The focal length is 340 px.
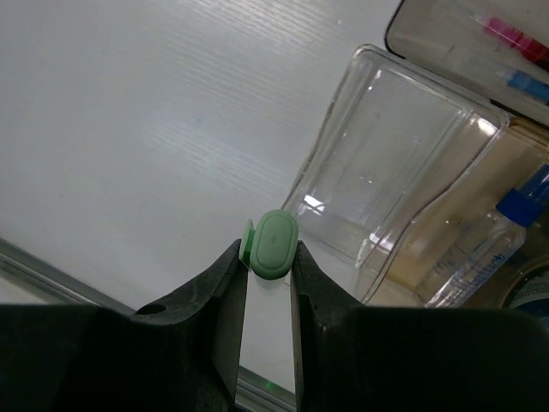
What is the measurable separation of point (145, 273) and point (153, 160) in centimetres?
13.6

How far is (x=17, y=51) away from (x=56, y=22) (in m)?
0.054

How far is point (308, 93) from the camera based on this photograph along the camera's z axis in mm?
242

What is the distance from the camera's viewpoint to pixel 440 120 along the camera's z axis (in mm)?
225

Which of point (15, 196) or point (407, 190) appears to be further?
point (15, 196)

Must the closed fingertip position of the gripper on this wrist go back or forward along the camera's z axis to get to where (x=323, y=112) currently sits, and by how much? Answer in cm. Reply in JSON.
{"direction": "forward", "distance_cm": 9.5}

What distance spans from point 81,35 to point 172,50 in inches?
3.29

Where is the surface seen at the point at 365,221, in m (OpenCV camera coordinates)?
(0.067, 0.015, 0.270)

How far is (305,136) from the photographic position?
0.255m

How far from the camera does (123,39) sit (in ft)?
0.858

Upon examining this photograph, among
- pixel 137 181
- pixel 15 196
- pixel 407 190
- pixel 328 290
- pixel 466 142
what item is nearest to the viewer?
pixel 328 290

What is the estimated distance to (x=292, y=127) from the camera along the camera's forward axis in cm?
25.5

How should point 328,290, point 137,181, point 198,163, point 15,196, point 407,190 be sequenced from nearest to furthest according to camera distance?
1. point 328,290
2. point 407,190
3. point 198,163
4. point 137,181
5. point 15,196

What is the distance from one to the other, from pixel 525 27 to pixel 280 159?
0.174 meters

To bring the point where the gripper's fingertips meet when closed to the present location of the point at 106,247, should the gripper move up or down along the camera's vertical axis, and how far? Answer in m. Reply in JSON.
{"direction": "down", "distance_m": 0.029}

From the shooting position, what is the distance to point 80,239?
1.228 ft

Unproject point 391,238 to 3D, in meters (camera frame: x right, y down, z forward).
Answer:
(0.088, 0.028, 0.269)

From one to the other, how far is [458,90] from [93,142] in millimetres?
307

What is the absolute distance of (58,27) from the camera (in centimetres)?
27.2

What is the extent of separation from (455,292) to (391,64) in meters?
0.164

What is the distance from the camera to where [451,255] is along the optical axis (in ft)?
0.801

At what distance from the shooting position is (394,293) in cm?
29.1

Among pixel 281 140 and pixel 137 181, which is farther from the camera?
pixel 137 181

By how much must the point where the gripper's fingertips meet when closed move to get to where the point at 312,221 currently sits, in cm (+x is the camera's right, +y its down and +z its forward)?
(3.2, -0.4, 13.4)

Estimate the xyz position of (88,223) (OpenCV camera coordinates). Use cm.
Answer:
(-20.8, 2.2, 36.0)

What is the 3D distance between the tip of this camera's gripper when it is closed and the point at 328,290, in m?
0.065

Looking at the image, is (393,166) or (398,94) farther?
(393,166)
